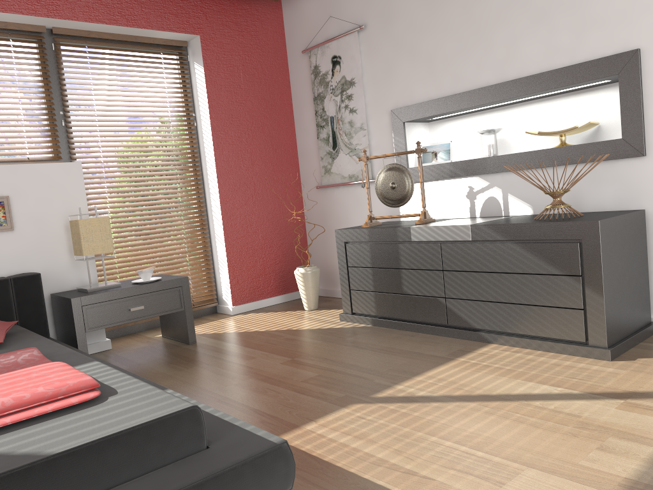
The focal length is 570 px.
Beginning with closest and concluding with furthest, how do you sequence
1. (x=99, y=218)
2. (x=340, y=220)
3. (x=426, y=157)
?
(x=99, y=218) → (x=426, y=157) → (x=340, y=220)

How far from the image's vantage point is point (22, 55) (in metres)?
3.62

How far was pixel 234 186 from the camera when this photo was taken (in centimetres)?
437

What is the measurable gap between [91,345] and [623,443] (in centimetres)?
300

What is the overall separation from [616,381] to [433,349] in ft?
2.94

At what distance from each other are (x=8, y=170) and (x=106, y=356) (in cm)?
123

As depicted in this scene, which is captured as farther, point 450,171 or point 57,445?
point 450,171

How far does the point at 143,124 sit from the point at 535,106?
2.67 meters

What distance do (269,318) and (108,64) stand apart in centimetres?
209

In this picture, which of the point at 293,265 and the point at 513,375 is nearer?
the point at 513,375

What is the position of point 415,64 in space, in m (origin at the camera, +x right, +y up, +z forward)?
(0.58, 1.19, 3.71)

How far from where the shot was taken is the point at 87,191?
3882 mm

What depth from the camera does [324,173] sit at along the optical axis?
14.8ft

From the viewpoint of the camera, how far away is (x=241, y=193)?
4.40 m

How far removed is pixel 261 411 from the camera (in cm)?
227

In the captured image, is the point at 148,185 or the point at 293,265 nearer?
the point at 148,185

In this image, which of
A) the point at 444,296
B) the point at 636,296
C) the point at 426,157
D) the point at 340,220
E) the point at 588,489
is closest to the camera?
the point at 588,489

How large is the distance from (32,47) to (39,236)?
124 centimetres

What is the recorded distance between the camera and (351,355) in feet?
9.58

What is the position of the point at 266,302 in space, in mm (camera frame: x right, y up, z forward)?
(-478, -457, 4530)

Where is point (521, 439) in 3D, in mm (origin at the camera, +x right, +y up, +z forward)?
(620, -616, 1795)

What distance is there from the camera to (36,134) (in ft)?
11.9

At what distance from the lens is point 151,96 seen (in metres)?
4.11
